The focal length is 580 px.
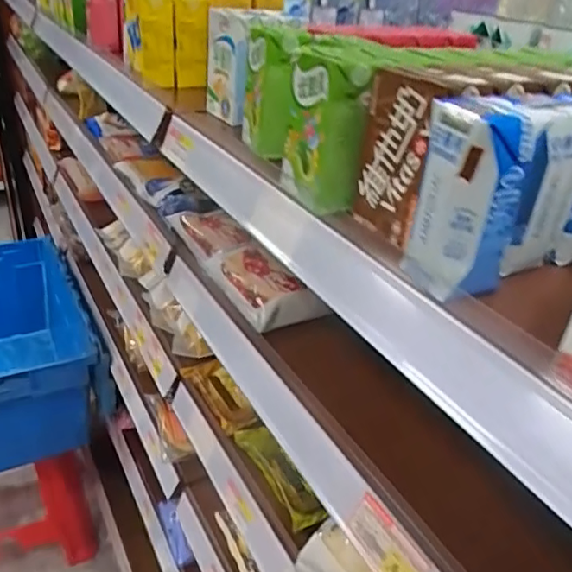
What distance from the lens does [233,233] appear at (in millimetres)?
711

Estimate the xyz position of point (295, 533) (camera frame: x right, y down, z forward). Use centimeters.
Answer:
(0.9, 25.1, 58.8)

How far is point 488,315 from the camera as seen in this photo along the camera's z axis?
31.6 centimetres

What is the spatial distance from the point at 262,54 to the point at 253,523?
0.480m

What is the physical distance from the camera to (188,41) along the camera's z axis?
724 millimetres

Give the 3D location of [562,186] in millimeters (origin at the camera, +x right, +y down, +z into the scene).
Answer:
(160, -58, 335)

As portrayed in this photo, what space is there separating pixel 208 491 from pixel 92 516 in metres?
0.999

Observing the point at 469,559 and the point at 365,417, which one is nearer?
the point at 469,559

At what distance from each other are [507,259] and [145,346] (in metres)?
0.723

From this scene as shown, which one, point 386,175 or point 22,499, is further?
point 22,499

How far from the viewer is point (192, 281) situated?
0.695m

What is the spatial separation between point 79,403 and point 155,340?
0.473 m

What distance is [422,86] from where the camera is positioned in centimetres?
34.3

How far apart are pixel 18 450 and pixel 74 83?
0.832 meters

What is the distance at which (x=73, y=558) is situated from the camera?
1.765m

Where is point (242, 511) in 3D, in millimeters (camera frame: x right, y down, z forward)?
(-50, 260, 668)

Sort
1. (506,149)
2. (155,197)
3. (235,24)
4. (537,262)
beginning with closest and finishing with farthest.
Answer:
(506,149)
(537,262)
(235,24)
(155,197)

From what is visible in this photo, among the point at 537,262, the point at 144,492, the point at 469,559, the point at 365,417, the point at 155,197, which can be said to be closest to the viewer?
the point at 537,262

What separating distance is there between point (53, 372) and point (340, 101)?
1.024m

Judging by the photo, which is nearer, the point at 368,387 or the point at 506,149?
the point at 506,149

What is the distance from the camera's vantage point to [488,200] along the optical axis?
293 millimetres

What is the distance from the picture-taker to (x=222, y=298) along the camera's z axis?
25.07 inches

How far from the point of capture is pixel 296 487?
2.086ft
